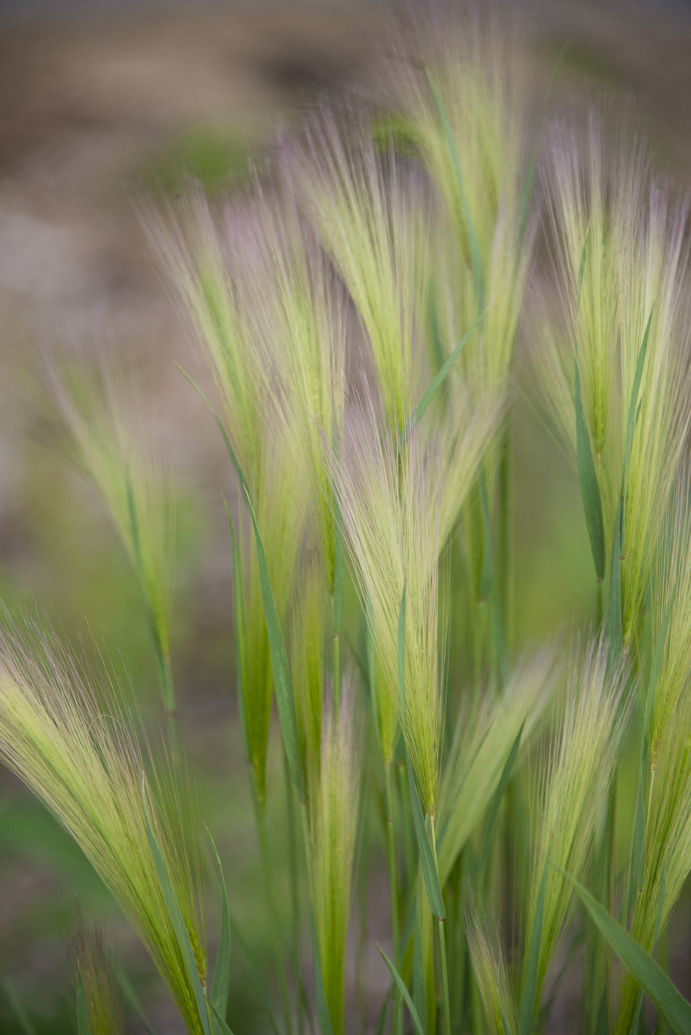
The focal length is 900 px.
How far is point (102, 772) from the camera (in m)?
0.196
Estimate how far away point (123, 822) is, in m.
0.198
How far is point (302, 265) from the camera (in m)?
0.223
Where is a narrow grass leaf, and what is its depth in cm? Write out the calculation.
Position in the image: (411, 779)
Edge pixels: (404, 590), (435, 916)
Apparent span = √((435 - 404)² + (916 - 590)²) = 327 px
Actual span ≈ 6.8 cm
Distance = focal length · actual span / apparent span = 900 · 6.8 / 327 = 18.7 cm
